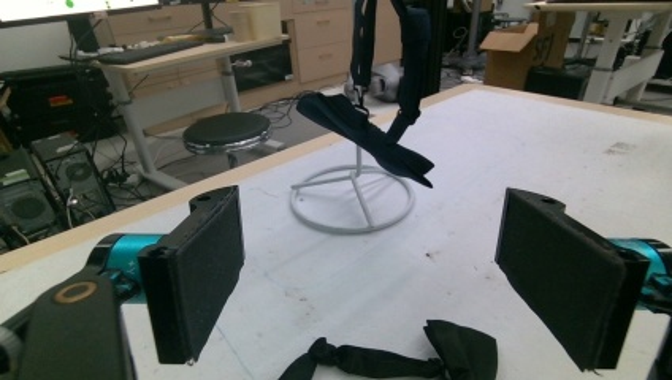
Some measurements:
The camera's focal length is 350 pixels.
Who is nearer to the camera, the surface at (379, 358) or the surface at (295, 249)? The surface at (379, 358).
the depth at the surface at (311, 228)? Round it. Approximately 13 in.
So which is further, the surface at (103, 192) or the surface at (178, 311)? The surface at (103, 192).
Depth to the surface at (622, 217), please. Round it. Approximately 13 in.
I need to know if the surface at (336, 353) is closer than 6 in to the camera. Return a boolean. False
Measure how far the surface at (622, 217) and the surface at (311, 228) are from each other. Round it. Approximately 12 in.
